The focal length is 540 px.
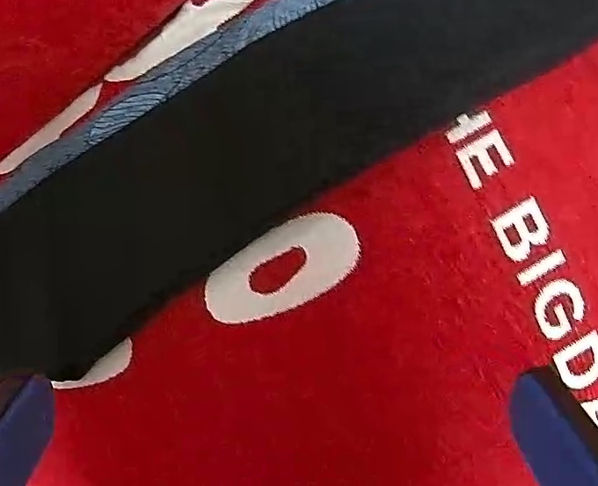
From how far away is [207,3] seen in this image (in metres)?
0.44

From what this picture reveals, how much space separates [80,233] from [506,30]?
1.258 feet

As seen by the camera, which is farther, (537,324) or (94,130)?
(94,130)

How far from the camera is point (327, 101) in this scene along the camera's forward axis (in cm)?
37.7

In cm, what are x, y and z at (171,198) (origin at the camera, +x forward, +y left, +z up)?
(41.5, 9.9, 3.5)

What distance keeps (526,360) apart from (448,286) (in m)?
0.07

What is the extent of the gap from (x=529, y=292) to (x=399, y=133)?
0.14 meters

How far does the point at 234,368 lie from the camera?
38.9 centimetres

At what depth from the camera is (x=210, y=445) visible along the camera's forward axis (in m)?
0.39

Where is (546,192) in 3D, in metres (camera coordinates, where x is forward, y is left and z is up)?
(0.328, -0.162, 0.031)

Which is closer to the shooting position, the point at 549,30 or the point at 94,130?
the point at 549,30

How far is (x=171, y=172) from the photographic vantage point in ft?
1.38

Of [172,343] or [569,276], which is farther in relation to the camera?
[172,343]

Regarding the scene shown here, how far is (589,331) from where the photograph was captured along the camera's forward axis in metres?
0.31

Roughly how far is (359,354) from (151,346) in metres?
0.17

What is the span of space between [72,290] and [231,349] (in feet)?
0.53

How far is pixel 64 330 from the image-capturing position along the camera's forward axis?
44.3 cm

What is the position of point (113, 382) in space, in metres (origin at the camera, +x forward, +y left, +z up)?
(0.429, 0.156, -0.120)

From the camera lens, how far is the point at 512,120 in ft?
1.12

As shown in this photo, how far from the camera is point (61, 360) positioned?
1.448 ft

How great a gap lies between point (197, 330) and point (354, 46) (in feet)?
0.80
